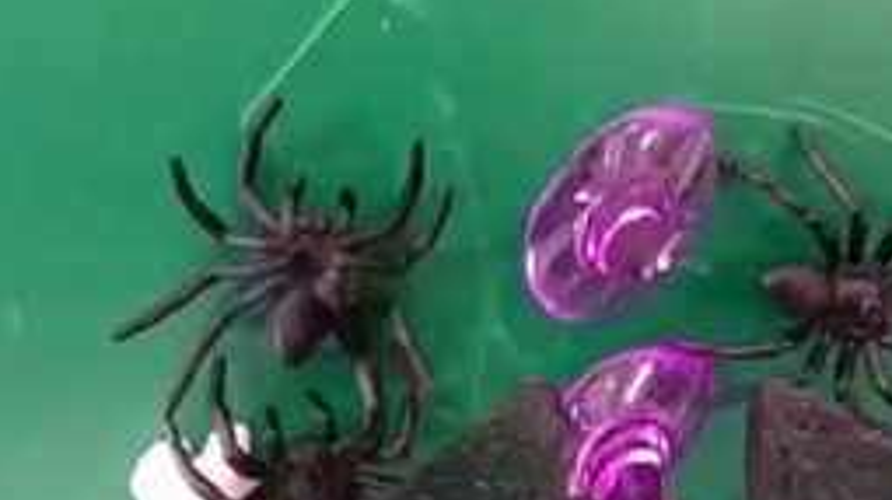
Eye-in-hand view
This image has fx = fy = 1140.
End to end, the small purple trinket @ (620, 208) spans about 1.0 in.
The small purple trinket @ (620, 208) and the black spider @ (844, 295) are 1.0 in apart.
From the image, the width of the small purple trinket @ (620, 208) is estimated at 0.6 in.
